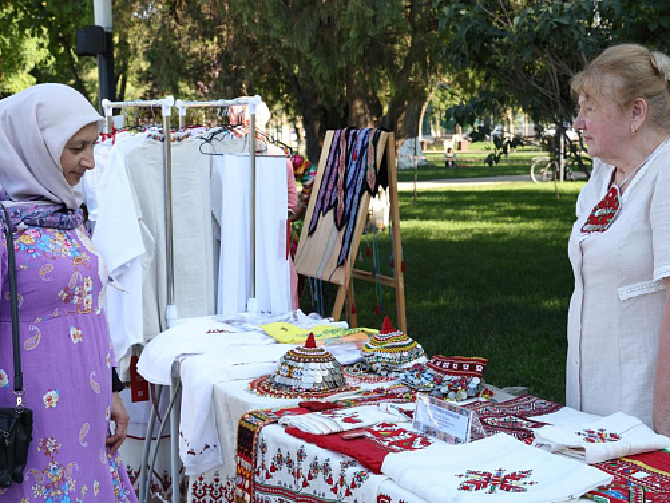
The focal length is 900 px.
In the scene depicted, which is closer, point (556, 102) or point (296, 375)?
point (296, 375)

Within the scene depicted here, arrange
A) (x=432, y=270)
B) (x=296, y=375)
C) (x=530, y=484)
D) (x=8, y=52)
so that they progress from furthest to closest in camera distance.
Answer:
(x=8, y=52), (x=432, y=270), (x=296, y=375), (x=530, y=484)

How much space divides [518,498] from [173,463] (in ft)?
7.65

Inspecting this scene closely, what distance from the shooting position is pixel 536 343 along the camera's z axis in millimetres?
7174

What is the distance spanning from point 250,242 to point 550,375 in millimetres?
2734

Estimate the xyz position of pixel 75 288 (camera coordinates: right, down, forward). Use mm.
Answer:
(-684, 97, 2386)

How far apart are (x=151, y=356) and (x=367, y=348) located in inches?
41.2

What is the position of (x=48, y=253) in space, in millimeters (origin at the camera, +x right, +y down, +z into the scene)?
(-739, 5, 2337)

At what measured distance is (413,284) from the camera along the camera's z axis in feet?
33.1

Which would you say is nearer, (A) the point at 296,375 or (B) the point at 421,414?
(B) the point at 421,414

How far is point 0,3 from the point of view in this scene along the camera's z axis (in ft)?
44.0

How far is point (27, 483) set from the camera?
2.31 meters

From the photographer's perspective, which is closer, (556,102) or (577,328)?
(577,328)

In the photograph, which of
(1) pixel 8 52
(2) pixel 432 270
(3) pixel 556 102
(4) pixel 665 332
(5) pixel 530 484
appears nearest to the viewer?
(5) pixel 530 484

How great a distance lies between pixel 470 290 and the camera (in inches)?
377

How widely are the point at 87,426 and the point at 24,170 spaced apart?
70 centimetres

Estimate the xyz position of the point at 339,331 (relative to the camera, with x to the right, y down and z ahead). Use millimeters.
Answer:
(17, 331, 3749)

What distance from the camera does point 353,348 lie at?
3.47m

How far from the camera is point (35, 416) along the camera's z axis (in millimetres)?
2327

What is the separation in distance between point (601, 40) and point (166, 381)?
3594 millimetres

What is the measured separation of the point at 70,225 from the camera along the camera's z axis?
2459mm

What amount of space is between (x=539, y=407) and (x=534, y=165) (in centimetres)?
2393

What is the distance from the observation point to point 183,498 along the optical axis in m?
4.15
